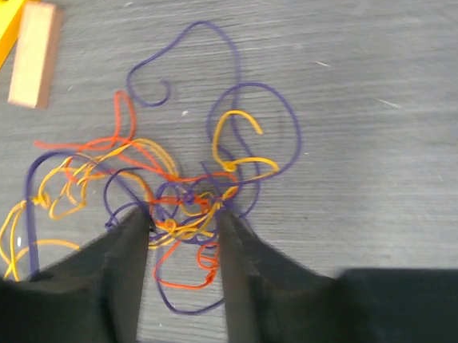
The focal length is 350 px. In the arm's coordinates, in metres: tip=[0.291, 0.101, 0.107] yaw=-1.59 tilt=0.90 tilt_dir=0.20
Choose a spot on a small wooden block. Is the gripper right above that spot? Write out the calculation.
Small wooden block: at (42, 17)
Where the gripper would land: (221, 198)
Gap right in the image ~ -0.131 m
Gap up in the image ~ 0.133 m
Image right, in the arm's axes = (cos(yaw), sin(yaw)) = (cos(-1.59), sin(-1.59)) = (-0.019, -1.000)
Image up, in the arm's axes = (-sin(yaw), cos(yaw)) = (1.000, -0.019)
Move = gap right * image right + gap up * image up = -0.131 * (-0.019, -1.000) + 0.133 * (1.000, -0.019) = (0.135, 0.128) m
New position = tip + move = (0.291, 0.101) + (0.135, 0.128) = (0.426, 0.229) m
Distance to move = sqrt(0.135**2 + 0.128**2) = 0.186 m
Lined up (within 0.02 m)? 0.186 >= 0.02, so no
